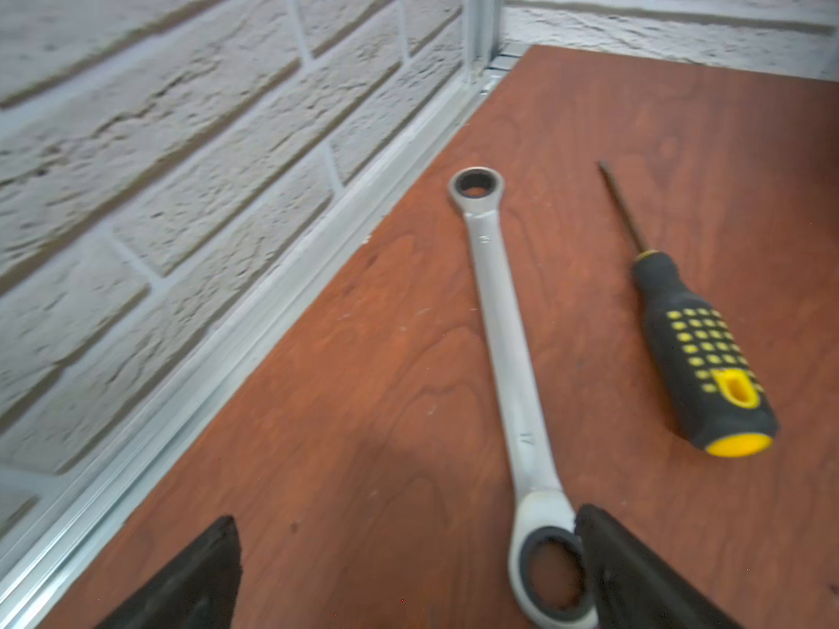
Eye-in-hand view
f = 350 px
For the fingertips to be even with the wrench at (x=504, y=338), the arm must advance 8.6 cm.
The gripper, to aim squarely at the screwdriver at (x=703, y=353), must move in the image up.
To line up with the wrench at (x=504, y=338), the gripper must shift right.
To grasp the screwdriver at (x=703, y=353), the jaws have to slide right.
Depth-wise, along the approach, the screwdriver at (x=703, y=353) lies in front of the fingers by 5.3 cm.
